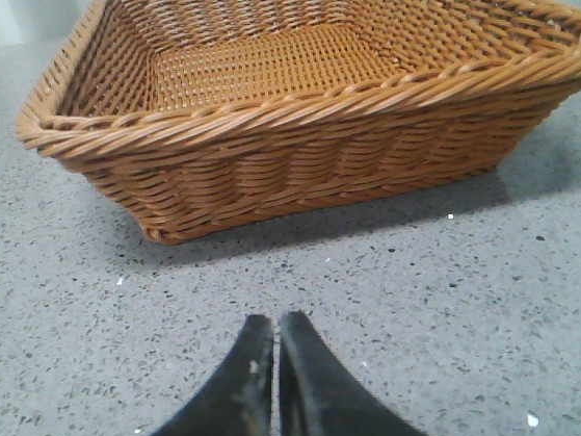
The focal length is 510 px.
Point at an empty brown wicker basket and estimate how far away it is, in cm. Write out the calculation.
Location: (304, 156)
Opposite edges: (17, 122), (539, 122)
Span in pixels = 539 − 17 = 522 px
Physical span ≈ 20.7 cm
Depth = focal length × physical span / span in pixels = 510 × 20.7 / 522 = 20.2 cm
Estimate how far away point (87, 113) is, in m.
0.245
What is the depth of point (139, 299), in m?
0.205
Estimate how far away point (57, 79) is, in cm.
22.7
